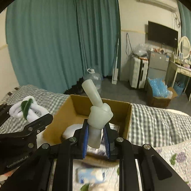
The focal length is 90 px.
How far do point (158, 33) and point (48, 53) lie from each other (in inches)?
75.94

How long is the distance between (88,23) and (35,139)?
2081 mm

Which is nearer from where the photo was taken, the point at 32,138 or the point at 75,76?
the point at 32,138

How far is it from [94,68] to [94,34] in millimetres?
777

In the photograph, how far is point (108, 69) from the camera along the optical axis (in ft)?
6.597

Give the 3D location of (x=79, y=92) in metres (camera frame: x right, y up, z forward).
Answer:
(-0.298, 0.056, 1.636)

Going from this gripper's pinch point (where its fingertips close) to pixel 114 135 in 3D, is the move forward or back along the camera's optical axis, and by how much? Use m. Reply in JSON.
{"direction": "back", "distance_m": 0.047}

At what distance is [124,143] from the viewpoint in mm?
66

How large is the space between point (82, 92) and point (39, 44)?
108.7 cm

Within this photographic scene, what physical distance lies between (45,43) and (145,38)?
67.89 inches

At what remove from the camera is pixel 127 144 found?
0.212 ft

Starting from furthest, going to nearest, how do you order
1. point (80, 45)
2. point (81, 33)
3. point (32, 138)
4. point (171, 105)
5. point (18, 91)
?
1. point (80, 45)
2. point (81, 33)
3. point (171, 105)
4. point (18, 91)
5. point (32, 138)

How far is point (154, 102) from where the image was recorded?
1161 millimetres

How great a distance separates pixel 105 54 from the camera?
5.889 ft

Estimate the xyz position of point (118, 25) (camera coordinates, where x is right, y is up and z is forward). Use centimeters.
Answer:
(45.8, 139.9, 135.8)

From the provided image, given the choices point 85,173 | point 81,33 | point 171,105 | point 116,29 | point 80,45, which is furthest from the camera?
point 80,45

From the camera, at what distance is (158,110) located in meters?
0.356

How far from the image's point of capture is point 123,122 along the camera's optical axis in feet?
0.988

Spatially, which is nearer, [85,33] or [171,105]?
[171,105]

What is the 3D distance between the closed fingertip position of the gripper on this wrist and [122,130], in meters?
0.180

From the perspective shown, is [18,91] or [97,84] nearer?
[18,91]

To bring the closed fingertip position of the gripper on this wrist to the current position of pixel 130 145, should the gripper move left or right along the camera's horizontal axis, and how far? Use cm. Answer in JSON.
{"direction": "right", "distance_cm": 2.8}

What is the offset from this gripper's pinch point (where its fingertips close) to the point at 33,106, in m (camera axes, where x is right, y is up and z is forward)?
(-0.127, 0.019, 0.022)

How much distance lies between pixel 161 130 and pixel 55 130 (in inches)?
15.28

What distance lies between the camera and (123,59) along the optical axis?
1.720 meters

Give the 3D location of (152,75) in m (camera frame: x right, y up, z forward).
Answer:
(0.995, 0.358, 1.337)

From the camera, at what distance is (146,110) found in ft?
1.176
